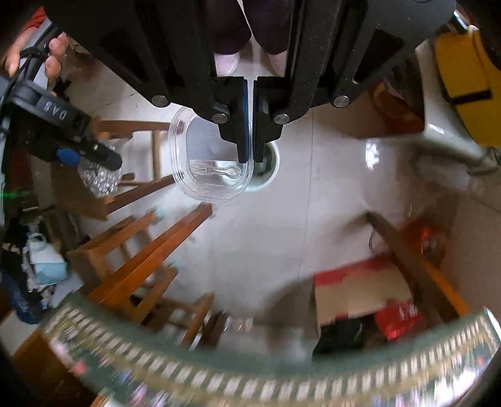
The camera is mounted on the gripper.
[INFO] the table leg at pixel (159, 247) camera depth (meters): 0.441
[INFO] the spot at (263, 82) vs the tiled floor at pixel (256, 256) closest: spot at (263, 82)
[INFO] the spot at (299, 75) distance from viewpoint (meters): 0.054
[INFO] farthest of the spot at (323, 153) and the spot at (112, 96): spot at (112, 96)
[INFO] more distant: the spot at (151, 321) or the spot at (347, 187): spot at (151, 321)
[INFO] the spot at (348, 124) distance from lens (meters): 0.567
